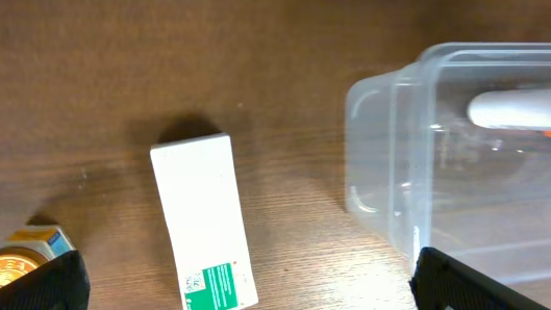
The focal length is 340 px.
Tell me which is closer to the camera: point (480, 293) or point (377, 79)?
point (480, 293)

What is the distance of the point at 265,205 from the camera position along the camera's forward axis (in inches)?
10.18

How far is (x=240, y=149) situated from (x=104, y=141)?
93 millimetres

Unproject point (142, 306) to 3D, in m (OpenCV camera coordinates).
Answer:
(-0.097, 0.110, 0.240)

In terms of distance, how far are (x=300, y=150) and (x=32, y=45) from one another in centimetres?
19.5

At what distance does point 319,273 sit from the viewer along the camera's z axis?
10.97 inches

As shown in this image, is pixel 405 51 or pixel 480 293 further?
pixel 405 51

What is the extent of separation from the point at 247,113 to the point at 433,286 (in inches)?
7.12

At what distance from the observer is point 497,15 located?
29.9cm

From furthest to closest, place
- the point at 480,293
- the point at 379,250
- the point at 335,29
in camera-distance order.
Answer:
the point at 379,250, the point at 335,29, the point at 480,293

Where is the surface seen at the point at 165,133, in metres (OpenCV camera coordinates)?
(-0.077, -0.015, 0.232)

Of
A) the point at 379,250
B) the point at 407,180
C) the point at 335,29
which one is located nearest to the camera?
the point at 407,180

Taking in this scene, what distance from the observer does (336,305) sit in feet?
0.940

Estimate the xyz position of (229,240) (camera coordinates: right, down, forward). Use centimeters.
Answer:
(-3.1, 5.7, 22.6)

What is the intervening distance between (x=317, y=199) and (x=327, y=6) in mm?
148

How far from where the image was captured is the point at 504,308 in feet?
0.218

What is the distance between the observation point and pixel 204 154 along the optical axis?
216 mm

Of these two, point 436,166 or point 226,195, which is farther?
point 436,166

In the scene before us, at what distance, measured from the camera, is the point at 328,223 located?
0.904ft

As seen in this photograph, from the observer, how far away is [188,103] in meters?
0.234

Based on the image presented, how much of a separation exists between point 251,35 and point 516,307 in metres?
0.219

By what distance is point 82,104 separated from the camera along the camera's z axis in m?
0.215

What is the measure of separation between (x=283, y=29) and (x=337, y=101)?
0.224ft
